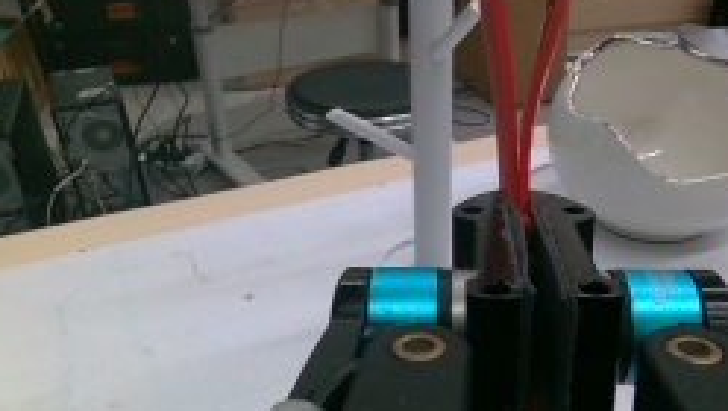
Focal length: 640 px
> Depth estimate for the spot at pixel (224, 215), please.
[a] 477 millimetres
[b] 974 millimetres
[c] 334 millimetres
[d] 682 millimetres
[a] 477 millimetres
> Work out which of the spot at pixel (63, 374) and the spot at pixel (159, 274) is closer to the camera.
[a] the spot at pixel (63, 374)
[b] the spot at pixel (159, 274)
[a] the spot at pixel (63, 374)
> Along the viewing direction, how far away is the white rack at (430, 71)?
[a] 62 millimetres
[b] 29 millimetres
[c] 135 millimetres
[d] 293 millimetres
[d] 293 millimetres
> From where this photo was taken, how far away is the spot at pixel (321, 57)?
[a] 1286 millimetres
[b] 1940 millimetres
[b] 1940 millimetres
> From the camera's point of view, which is nearer: the spot at pixel (609, 45) or the spot at pixel (4, 253)?
[a] the spot at pixel (609, 45)
[b] the spot at pixel (4, 253)
[a] the spot at pixel (609, 45)
